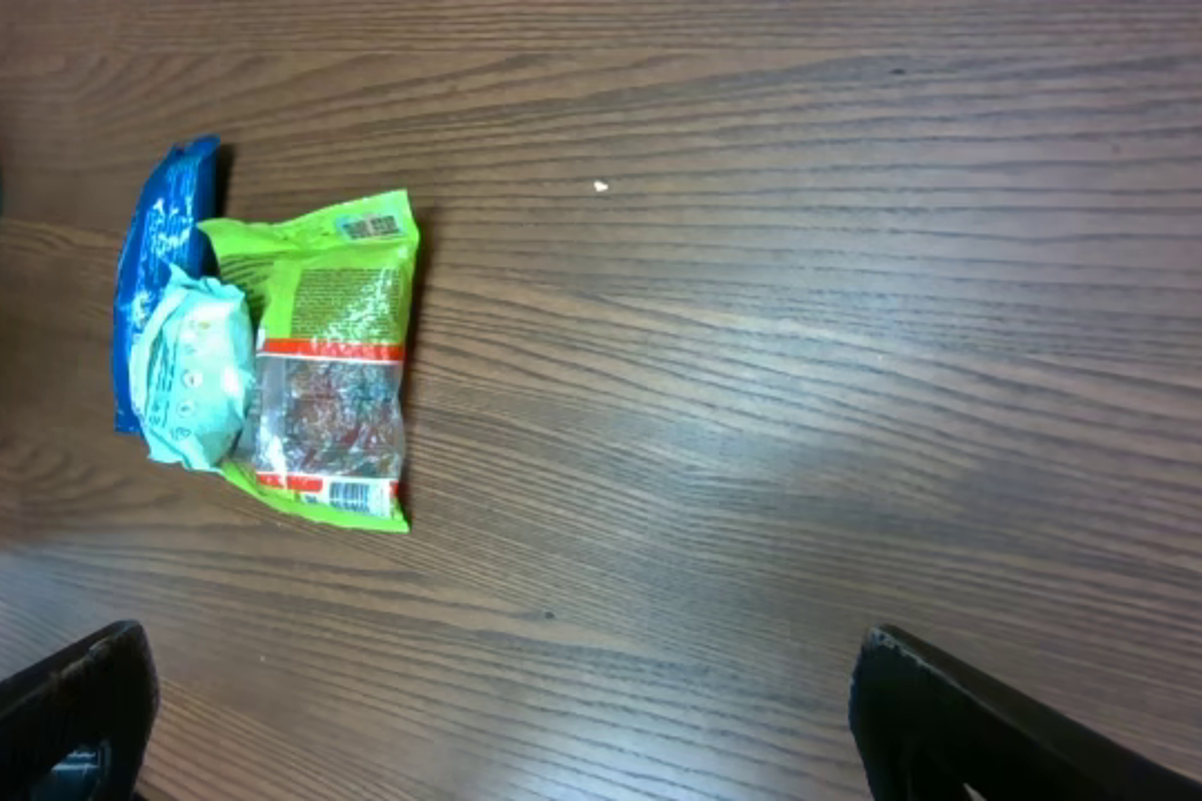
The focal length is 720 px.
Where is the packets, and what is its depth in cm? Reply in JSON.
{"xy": [339, 368], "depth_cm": 38.1}
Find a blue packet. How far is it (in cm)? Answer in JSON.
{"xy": [161, 232], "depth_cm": 43.2}
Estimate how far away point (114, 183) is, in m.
0.502
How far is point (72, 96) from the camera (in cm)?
52.3
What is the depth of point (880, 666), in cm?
8.8
